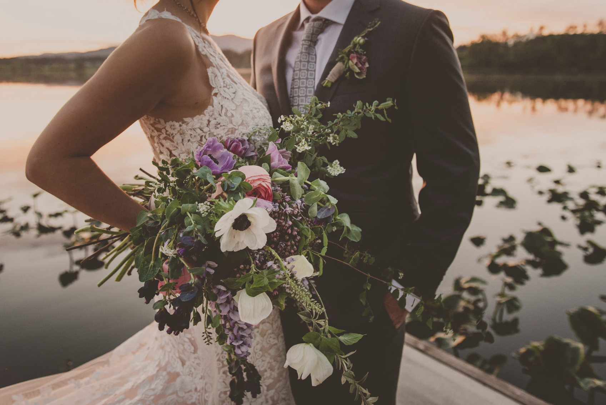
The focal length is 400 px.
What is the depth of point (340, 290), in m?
0.775
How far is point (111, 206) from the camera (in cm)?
64.1
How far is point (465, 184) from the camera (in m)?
0.768
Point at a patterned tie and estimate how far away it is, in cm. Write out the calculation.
Pixel: (306, 64)
Edge pixels: (298, 109), (317, 17)
Span in pixels = sqrt((317 - 298)^2 + (109 - 17)^2) = 94 px
Real span ≈ 19.5 cm
Depth = focal length * real span / span in pixels = 400 * 19.5 / 94 = 83.0 cm
